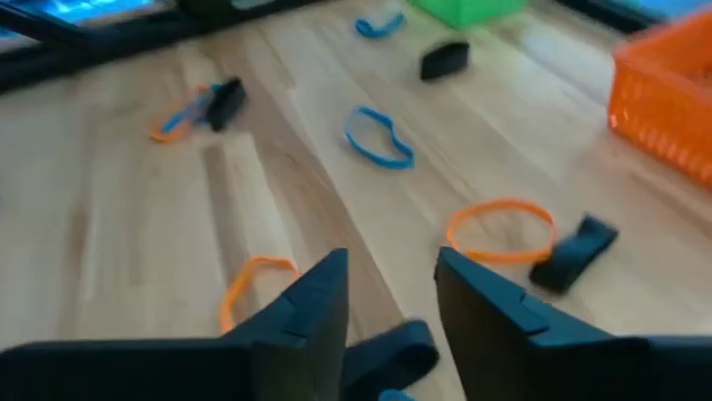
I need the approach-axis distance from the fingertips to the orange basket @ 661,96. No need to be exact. roughly 13 cm
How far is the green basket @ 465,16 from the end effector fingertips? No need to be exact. roughly 35 cm
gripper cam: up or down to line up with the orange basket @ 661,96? up
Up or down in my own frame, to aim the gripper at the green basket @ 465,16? up
